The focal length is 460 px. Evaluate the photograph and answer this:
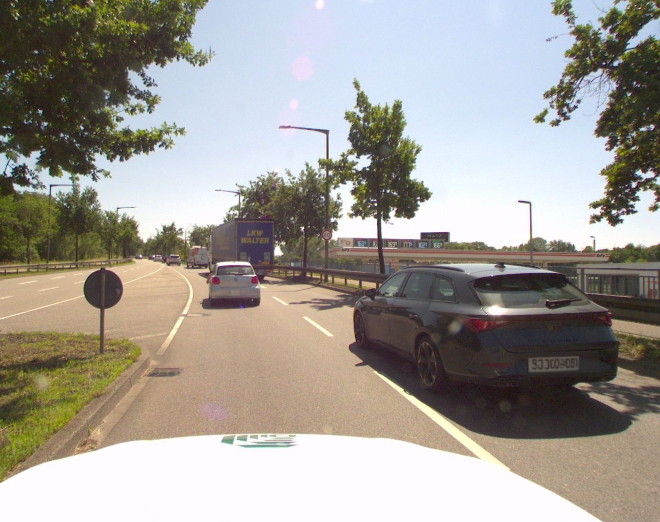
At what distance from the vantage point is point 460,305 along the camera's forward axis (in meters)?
5.22

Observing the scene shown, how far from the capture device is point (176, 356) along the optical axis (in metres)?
7.18

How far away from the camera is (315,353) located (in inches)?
298

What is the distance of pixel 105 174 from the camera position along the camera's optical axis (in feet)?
22.0

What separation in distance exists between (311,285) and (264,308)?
11.1m

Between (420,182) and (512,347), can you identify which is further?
(420,182)

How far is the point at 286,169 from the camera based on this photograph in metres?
30.7

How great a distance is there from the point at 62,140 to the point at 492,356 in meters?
6.33

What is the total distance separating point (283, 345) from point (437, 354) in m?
3.50

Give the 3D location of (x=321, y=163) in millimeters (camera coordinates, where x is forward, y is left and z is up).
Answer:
(18895, 503, 3898)

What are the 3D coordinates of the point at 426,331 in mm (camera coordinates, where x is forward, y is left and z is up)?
(5599, -1053, -802)

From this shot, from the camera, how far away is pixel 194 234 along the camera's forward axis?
75702mm

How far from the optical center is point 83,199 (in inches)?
1898

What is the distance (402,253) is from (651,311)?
147 ft

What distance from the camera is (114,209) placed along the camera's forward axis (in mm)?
60381

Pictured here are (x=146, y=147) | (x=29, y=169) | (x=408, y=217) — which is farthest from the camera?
(x=408, y=217)

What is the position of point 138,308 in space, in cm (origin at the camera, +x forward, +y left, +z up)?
(1366, 606, -149)

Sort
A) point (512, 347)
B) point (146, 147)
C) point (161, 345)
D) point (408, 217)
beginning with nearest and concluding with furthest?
point (512, 347) < point (146, 147) < point (161, 345) < point (408, 217)

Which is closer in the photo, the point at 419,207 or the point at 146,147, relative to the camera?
the point at 146,147

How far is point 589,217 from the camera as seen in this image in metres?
9.72

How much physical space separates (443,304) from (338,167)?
14135 millimetres

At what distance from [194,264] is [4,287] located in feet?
104

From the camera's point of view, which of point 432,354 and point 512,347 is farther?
point 432,354
